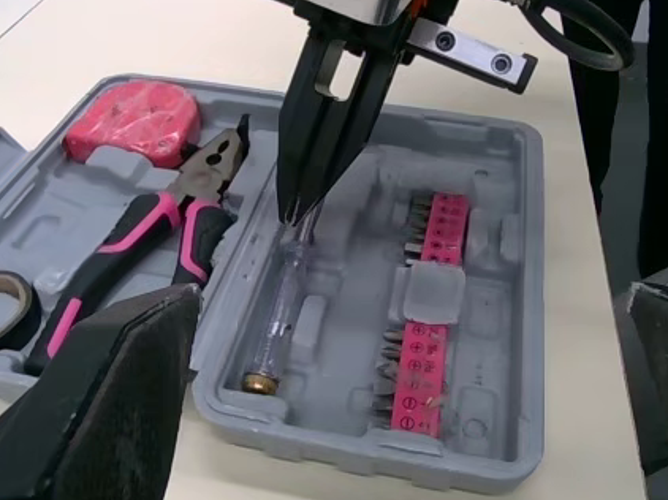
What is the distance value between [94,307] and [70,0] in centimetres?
32.1

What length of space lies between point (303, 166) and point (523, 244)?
0.10 m

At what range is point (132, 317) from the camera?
8.0 centimetres

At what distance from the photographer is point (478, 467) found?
7.67 inches

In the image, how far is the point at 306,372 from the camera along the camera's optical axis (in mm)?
233

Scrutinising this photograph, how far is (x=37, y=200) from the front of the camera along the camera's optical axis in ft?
0.98

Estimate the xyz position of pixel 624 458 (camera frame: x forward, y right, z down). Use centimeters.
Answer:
(21.8, 10.4, 7.4)

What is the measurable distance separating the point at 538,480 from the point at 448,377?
0.05 meters

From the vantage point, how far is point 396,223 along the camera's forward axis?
0.28 metres

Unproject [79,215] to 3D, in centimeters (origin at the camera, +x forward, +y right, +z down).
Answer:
(29.1, -11.7, -1.6)

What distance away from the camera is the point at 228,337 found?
22.9 cm

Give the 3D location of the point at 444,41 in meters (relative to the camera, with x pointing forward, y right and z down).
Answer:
(0.216, 0.038, -0.073)

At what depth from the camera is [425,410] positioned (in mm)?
213

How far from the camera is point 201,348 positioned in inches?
8.93

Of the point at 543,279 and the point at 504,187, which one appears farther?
the point at 504,187

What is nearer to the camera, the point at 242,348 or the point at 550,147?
the point at 242,348

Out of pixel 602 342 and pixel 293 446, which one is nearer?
pixel 293 446

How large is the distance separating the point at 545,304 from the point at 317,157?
11.6cm

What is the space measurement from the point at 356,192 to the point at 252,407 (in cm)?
11.9

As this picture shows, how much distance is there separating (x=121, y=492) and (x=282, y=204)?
186mm

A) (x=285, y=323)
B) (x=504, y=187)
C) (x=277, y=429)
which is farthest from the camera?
(x=504, y=187)

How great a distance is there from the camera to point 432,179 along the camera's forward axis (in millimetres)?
298

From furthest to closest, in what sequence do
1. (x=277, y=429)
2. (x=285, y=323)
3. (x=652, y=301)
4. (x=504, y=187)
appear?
(x=504, y=187) → (x=285, y=323) → (x=277, y=429) → (x=652, y=301)
